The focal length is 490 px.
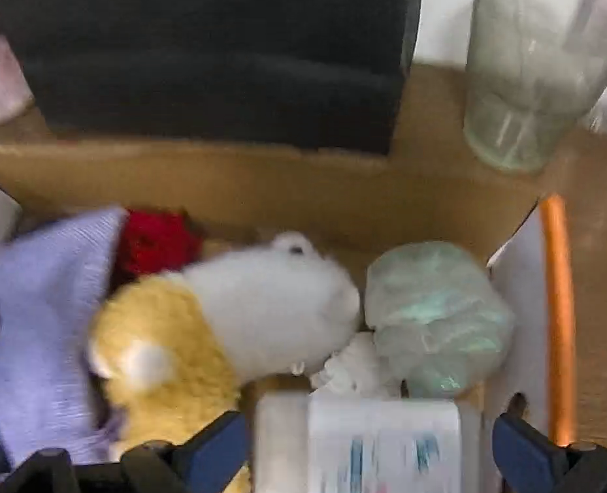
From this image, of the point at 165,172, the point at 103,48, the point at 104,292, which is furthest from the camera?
the point at 103,48

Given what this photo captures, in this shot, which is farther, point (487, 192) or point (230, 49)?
point (230, 49)

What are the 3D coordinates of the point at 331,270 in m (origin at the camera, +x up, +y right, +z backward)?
(-0.010, 0.012, -0.202)

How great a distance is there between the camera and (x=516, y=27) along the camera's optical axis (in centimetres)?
21.7

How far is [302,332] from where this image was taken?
19.2cm

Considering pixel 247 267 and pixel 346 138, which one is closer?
pixel 247 267

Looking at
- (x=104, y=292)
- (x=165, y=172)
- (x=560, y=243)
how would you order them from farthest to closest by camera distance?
(x=165, y=172) > (x=104, y=292) > (x=560, y=243)

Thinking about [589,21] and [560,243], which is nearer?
[560,243]

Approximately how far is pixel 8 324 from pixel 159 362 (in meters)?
0.10

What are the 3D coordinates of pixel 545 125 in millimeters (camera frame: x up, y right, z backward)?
(70, 130, -238)

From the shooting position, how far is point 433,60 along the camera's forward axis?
0.33 meters

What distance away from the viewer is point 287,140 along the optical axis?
0.30m

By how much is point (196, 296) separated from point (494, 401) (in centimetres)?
13.3

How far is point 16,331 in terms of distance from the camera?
20.4 centimetres

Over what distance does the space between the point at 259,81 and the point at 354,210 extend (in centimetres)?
9.9

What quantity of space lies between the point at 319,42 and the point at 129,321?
6.28 inches

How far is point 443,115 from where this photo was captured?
303 millimetres

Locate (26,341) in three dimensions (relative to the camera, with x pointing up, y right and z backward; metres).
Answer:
(-0.040, -0.132, -0.200)

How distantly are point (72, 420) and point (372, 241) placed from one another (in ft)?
0.55

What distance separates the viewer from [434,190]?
0.666ft

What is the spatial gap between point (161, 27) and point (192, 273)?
0.15m

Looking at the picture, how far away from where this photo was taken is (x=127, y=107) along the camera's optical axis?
311 millimetres

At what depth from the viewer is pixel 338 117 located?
271 mm
